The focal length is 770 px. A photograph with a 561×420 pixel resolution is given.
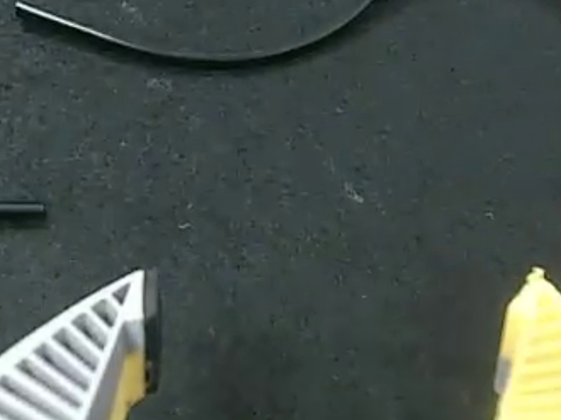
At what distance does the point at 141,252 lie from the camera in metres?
0.186

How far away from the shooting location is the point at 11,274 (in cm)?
17.5

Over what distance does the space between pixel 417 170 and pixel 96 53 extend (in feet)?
0.311

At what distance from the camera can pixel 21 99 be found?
0.648 feet

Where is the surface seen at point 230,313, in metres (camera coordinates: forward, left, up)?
(0.184, 0.012, -0.024)

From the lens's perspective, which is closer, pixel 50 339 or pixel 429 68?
pixel 50 339

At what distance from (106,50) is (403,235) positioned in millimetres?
96

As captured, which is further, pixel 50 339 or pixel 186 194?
pixel 186 194

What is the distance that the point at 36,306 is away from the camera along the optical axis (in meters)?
0.173

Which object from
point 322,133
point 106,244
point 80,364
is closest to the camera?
point 80,364

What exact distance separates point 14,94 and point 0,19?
0.026 m

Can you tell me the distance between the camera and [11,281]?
0.174m

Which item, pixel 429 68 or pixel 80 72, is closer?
pixel 80 72

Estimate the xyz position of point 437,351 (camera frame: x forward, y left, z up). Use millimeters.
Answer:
(192, -37, -33)

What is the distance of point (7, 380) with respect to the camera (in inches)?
3.95

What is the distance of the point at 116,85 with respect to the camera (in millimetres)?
207

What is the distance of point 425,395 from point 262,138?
0.250 ft

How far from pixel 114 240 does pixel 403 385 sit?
7.6cm

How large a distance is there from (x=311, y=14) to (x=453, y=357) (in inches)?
4.28

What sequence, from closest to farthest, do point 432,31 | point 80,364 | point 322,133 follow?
point 80,364, point 322,133, point 432,31

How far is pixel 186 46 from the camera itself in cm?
21.8

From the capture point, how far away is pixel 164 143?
0.662 feet

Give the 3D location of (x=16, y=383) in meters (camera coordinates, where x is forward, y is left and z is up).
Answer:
(0.100, 0.035, -0.023)
